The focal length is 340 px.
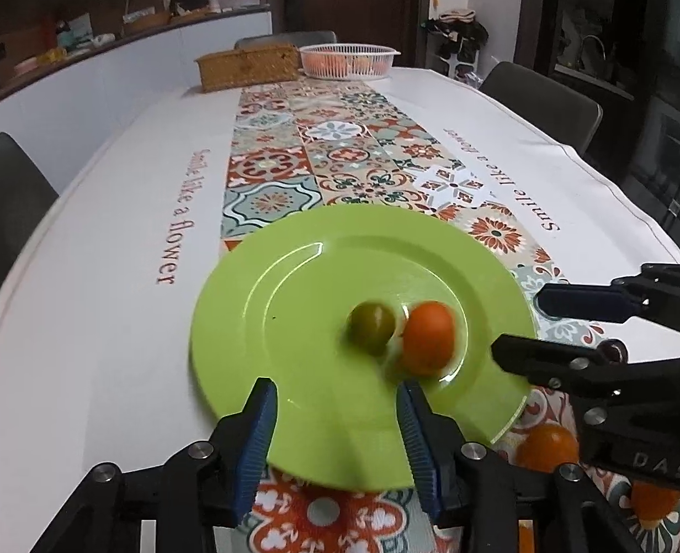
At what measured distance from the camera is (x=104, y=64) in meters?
1.177

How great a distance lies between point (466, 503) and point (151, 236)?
0.333m

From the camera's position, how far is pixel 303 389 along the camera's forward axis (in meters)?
0.182

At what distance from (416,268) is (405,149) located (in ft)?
0.789

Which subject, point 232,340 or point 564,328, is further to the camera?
point 564,328

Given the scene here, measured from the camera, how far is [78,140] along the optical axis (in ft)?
3.369

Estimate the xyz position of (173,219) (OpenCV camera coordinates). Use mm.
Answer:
(-171, -61, 316)

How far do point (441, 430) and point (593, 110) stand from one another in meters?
0.689

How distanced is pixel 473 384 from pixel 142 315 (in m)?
0.236

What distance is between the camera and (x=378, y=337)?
0.195m

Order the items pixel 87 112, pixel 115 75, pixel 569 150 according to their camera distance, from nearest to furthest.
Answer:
pixel 569 150 < pixel 87 112 < pixel 115 75

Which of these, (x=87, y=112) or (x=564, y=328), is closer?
(x=564, y=328)

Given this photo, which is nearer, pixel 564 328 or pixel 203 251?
pixel 564 328

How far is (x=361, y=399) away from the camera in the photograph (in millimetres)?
179

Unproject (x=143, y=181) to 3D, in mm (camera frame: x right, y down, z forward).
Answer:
(-261, -131, 388)

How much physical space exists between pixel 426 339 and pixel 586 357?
8.3 cm

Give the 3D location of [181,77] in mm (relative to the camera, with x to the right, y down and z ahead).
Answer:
(-815, -1060, 1416)

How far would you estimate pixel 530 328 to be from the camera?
0.194m

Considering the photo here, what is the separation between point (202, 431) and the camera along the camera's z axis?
16.7 centimetres

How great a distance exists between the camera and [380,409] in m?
0.175

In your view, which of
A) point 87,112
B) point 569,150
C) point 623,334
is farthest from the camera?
point 87,112

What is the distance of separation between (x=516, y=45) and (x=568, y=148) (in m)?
1.426

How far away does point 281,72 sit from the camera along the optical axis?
2.440ft
